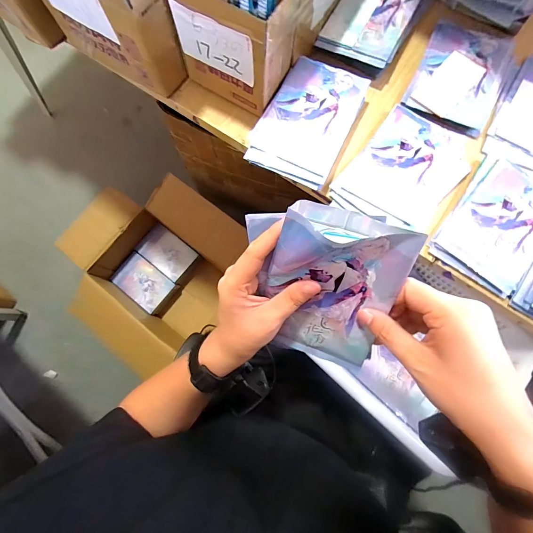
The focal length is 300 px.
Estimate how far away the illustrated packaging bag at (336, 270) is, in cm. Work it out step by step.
Edge pixels: (270, 260), (394, 301)
Physical size ≈ 12.2 cm
Apparent size = √((394 − 270)² + (301 − 260)²) = 131 px
Depth = focal length × physical size / apparent size = 300 × 12.2 / 131 = 27.9 cm
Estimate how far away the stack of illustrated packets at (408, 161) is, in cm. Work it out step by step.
Edge pixels: (437, 124), (368, 215)
Physical size ≈ 17.2 cm
Apparent size = √((437 − 368)² + (215 − 124)²) = 114 px
Depth = focal length × physical size / apparent size = 300 × 17.2 / 114 = 45.3 cm
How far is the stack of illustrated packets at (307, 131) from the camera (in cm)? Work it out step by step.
Edge pixels: (331, 66), (278, 174)
Physical size ≈ 18.5 cm
Apparent size = √((331 − 278)² + (174 − 66)²) = 120 px
Depth = focal length × physical size / apparent size = 300 × 18.5 / 120 = 46.2 cm
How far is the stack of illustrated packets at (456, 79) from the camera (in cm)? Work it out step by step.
Edge pixels: (479, 32), (438, 123)
Physical size ≈ 16.4 cm
Apparent size = √((479 − 438)² + (123 − 32)²) = 100 px
Depth = focal length × physical size / apparent size = 300 × 16.4 / 100 = 49.2 cm
